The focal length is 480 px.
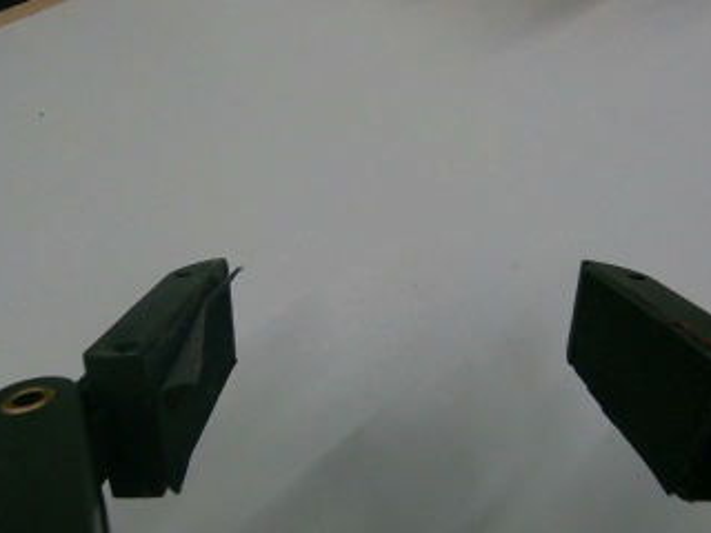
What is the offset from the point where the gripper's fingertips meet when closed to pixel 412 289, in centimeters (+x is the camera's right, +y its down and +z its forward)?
(0.9, 0.0, 4.3)

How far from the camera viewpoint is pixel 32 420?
0.060m

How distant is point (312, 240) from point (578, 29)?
179 millimetres

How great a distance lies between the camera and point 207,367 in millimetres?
86

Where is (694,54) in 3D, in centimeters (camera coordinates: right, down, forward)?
(15.4, -9.6, 21.7)

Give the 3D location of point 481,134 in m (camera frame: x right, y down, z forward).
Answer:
(0.052, -0.055, 0.201)

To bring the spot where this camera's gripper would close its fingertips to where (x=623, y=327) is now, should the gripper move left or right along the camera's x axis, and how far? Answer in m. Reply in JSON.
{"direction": "right", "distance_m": 0.037}

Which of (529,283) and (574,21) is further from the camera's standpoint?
(574,21)

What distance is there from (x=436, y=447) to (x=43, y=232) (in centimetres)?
17.1

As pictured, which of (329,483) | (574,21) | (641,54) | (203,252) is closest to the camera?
(329,483)

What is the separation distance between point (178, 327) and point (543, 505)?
9.6 centimetres

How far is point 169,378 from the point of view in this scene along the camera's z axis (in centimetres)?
7.1

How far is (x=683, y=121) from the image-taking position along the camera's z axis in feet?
0.636

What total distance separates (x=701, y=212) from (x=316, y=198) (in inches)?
5.37

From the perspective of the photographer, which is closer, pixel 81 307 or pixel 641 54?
pixel 81 307

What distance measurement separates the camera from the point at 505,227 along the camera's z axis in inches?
6.66

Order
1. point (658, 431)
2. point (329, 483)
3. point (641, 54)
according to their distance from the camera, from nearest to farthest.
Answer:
point (658, 431) → point (329, 483) → point (641, 54)

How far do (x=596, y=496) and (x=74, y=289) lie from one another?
0.174 metres

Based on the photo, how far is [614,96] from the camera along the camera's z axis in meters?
0.207

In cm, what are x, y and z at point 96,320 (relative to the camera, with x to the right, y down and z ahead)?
(-8.7, 1.8, 16.1)

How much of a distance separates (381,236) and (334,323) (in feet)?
0.125

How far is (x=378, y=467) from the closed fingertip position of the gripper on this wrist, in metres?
0.046

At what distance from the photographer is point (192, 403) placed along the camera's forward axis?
3.08 inches

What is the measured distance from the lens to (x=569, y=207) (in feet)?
0.565

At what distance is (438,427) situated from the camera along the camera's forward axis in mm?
129

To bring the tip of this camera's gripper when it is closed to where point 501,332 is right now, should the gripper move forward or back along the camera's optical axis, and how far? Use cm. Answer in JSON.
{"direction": "forward", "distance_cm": 3.1}
